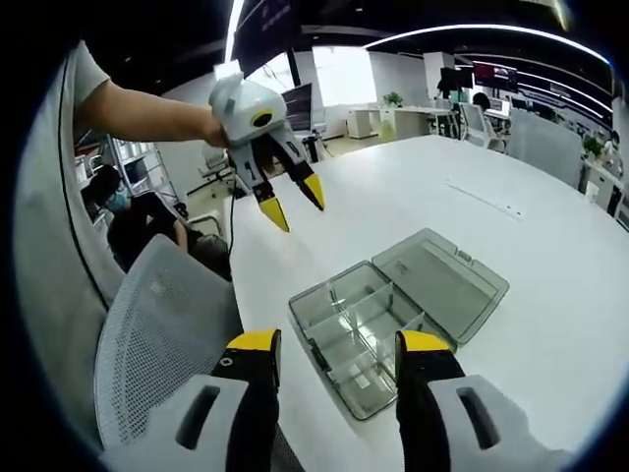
Which is closest to the camera between the spot at pixel (357, 193) and the spot at pixel (340, 221)?
The spot at pixel (340, 221) is in front.
Along the viewing direction, how far away is the spot at pixel (338, 141)? (in cm)
Estimated at 443.9 cm.
Determine the distance from the spot at pixel (338, 141) to the spot at pixel (346, 281). (in cm)
Around 478.2 cm.
Depth-wise, the spot at pixel (323, 184) or the spot at pixel (504, 270): which comes first?
Going with the spot at pixel (504, 270).
More than 40 cm between the camera and the spot at pixel (346, 281)? True or false?
false
camera to the spot at pixel (202, 152) distance pls
(in cm)
That's 313.3 cm.
Checking: how far is the spot at pixel (202, 152) from the spot at pixel (340, 221)? (in cm)
I'd say 396.6 cm.
